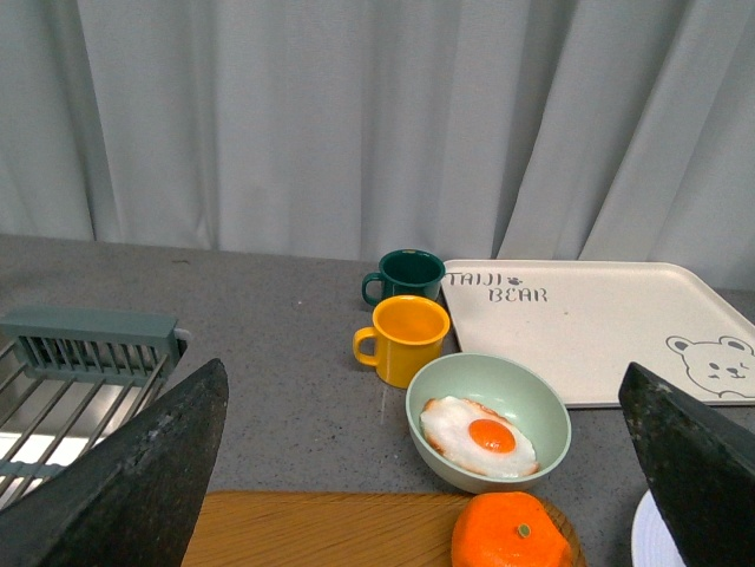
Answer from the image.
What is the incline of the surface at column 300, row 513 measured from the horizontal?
0 deg
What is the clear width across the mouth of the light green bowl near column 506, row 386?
12cm
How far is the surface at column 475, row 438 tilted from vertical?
89 deg
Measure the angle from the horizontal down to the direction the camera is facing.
32 deg
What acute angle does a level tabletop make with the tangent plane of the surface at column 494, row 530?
11 deg
